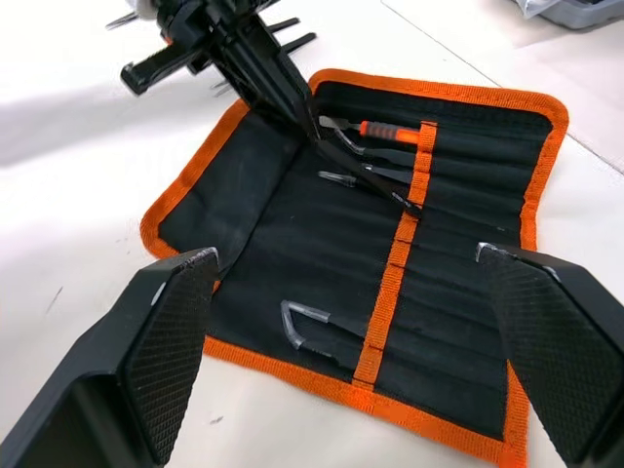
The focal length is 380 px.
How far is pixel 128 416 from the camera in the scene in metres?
0.060

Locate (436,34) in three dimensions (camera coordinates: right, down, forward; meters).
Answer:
(0.126, -0.199, 0.387)

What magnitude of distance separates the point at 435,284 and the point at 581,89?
251 millimetres

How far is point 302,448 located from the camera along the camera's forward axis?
163 mm

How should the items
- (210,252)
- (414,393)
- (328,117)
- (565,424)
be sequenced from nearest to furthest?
(565,424)
(210,252)
(414,393)
(328,117)

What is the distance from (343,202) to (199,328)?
0.161 meters

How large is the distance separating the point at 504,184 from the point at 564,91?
162 millimetres

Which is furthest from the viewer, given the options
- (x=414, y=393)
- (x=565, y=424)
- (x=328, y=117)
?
(x=328, y=117)

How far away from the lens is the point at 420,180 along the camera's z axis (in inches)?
9.43

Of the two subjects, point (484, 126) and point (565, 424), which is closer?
point (565, 424)

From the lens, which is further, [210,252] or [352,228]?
[352,228]

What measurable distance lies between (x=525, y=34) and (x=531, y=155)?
9.39 inches

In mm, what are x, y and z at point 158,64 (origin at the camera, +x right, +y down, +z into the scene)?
(-79, -85, 194)

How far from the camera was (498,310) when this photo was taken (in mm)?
94

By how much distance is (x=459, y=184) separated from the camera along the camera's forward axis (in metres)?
0.235

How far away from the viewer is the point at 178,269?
78mm

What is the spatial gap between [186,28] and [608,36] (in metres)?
0.414

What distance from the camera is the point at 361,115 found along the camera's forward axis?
25.6 cm

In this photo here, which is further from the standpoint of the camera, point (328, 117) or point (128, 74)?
point (328, 117)

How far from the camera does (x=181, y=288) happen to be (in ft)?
0.253

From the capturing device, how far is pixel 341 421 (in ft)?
0.552

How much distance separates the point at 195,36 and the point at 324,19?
266 mm

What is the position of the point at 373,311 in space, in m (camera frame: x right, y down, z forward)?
(0.031, 0.041, 0.194)
